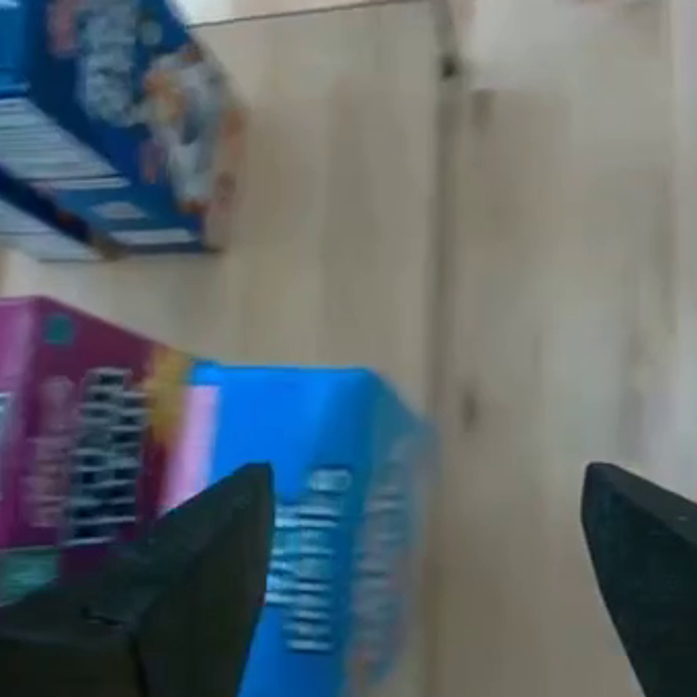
Q: to get to the blue box at <70, 85>, which way does the gripper go and how far on each axis
A: To get to the blue box at <70, 85>: 95 millimeters left, 69 millimeters up and 105 millimeters forward.
